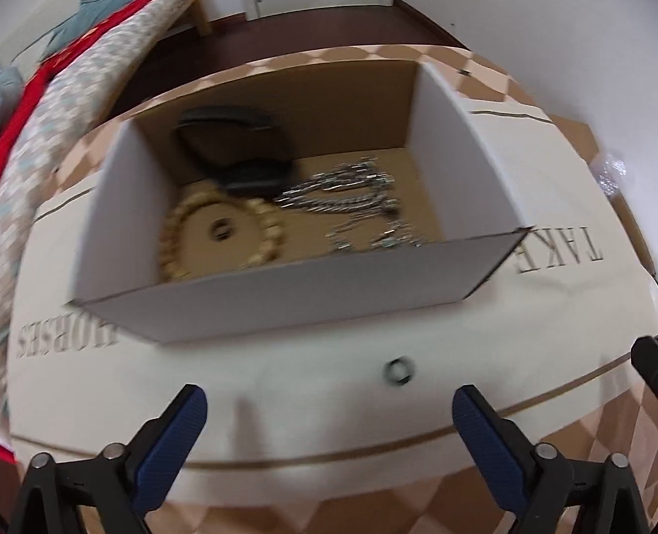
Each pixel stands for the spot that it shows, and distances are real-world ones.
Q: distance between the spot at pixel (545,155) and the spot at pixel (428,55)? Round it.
18 cm.

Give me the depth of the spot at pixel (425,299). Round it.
14 cm.

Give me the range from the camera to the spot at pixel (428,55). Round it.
27 cm.

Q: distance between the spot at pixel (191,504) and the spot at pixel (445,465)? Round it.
14 cm.

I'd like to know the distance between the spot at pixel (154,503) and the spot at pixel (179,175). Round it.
20 cm.

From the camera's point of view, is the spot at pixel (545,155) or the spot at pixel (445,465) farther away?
The spot at pixel (545,155).

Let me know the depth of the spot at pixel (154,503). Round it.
5 cm.

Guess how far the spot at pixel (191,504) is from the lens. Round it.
11 cm.

